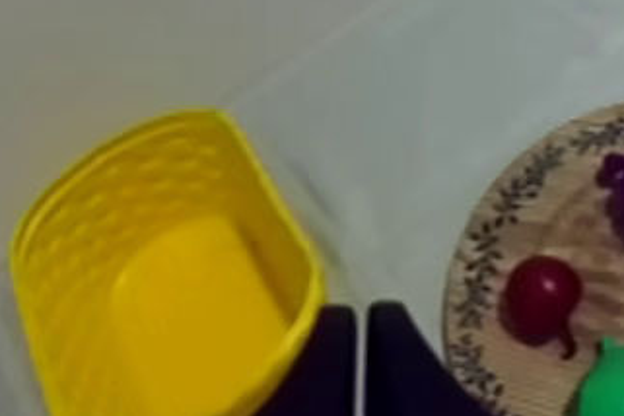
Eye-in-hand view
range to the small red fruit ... 456mm
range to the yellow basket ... 526mm
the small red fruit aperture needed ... 49mm
